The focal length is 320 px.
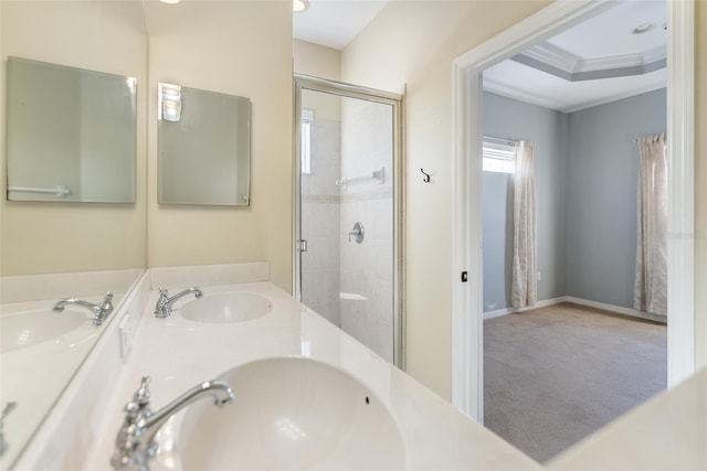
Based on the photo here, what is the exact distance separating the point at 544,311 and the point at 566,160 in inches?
83.3

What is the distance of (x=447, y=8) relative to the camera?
68.6 inches

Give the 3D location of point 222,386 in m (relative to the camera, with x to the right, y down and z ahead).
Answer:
(-0.19, 0.22, 0.48)

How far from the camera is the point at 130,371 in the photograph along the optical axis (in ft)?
2.38

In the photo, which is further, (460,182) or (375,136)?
(375,136)

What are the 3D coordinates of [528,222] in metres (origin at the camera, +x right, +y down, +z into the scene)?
(2.18, -0.17, 4.02)

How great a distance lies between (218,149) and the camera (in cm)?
170

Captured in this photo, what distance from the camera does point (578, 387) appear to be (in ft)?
7.32

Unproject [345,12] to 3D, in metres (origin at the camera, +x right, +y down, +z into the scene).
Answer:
(-0.06, -1.65, 2.38)

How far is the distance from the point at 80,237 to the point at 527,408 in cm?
233

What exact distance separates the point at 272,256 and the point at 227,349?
98cm

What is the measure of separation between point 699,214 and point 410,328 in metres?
1.46

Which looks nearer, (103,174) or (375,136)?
(103,174)

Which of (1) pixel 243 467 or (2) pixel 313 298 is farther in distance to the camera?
(2) pixel 313 298

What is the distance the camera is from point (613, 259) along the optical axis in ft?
13.2

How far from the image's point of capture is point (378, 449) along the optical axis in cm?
56

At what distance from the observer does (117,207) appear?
109 cm

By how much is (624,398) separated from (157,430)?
8.95 ft

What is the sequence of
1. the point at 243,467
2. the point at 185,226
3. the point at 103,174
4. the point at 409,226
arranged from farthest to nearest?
the point at 409,226, the point at 185,226, the point at 103,174, the point at 243,467

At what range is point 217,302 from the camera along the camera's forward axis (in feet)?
4.87

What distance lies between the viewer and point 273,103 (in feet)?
5.96

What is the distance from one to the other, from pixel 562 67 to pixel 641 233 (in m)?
2.07

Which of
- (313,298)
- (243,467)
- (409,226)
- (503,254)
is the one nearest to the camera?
(243,467)
